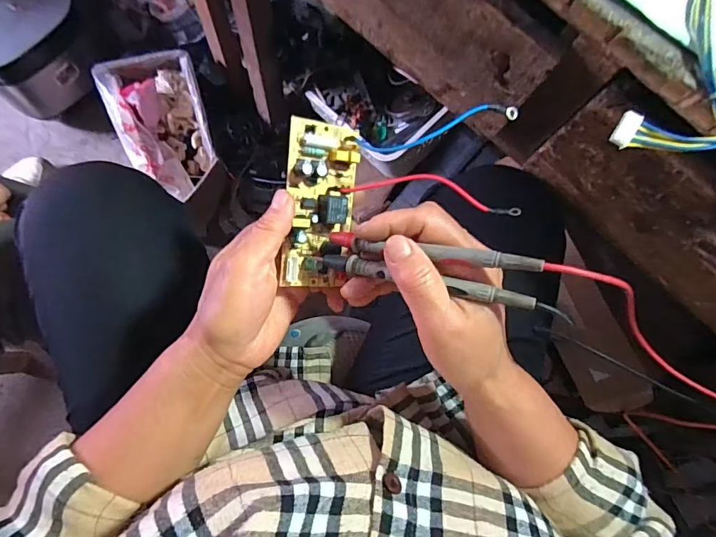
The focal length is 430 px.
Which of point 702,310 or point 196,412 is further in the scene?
point 702,310

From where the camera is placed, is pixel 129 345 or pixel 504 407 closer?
pixel 504 407

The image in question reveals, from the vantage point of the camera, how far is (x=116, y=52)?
98.1 cm

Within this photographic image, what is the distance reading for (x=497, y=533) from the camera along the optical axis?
9.70 inches

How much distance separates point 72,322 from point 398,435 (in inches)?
11.98

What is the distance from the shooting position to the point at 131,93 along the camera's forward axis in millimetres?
865

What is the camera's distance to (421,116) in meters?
0.756

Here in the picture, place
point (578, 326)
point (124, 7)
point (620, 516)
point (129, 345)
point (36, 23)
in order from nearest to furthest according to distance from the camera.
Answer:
point (620, 516), point (129, 345), point (578, 326), point (36, 23), point (124, 7)

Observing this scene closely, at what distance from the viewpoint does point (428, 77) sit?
0.436 meters

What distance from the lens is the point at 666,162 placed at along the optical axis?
0.329 meters

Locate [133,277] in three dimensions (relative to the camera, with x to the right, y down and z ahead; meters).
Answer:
(-0.208, 0.008, 0.399)

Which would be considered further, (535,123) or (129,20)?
(129,20)

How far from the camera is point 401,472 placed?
10.37 inches

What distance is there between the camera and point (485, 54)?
36.4 cm

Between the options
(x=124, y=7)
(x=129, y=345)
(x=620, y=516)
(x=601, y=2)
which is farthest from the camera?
(x=124, y=7)

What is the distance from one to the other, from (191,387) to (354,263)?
0.432 feet

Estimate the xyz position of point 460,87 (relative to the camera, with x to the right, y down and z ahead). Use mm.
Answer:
(96, -172, 416)

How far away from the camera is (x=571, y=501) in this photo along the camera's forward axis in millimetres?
289

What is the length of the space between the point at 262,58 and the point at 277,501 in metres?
0.723

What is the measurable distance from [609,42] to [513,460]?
0.272 meters

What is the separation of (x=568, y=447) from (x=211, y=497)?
9.10 inches

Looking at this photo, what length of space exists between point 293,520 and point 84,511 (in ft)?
0.451

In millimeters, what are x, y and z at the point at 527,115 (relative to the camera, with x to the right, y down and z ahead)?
(165, -150, 429)
